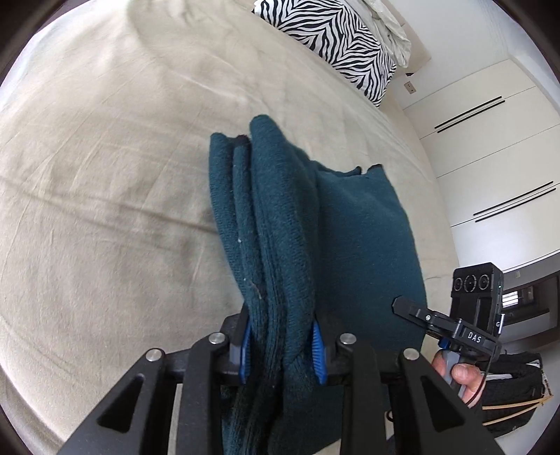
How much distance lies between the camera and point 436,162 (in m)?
1.603

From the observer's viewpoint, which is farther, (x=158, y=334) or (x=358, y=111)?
(x=358, y=111)

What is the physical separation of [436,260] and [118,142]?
745 millimetres

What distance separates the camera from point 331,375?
0.207 feet

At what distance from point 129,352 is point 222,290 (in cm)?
7.3

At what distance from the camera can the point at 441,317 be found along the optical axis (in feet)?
0.559

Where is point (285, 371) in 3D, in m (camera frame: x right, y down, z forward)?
(0.003, 0.059, 0.086)

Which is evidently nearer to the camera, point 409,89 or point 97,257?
point 97,257

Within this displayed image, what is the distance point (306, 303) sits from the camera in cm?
9.6

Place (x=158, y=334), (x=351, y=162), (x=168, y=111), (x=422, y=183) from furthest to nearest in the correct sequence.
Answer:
1. (x=422, y=183)
2. (x=351, y=162)
3. (x=168, y=111)
4. (x=158, y=334)

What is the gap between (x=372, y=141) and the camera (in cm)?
41.6

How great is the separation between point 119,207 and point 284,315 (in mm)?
113

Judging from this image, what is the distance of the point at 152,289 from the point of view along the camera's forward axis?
4.16 inches

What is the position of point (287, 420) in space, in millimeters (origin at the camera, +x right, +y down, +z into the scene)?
(4, 90, 81)

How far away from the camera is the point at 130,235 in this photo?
0.104m

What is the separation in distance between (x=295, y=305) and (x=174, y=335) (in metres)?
0.074

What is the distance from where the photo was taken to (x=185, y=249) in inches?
4.93

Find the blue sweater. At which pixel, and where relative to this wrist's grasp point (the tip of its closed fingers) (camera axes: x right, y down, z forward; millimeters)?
(290,224), offset (5, -44, -27)

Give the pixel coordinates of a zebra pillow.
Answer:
(335, 38)

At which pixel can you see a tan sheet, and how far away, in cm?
(104,174), 9.8 cm
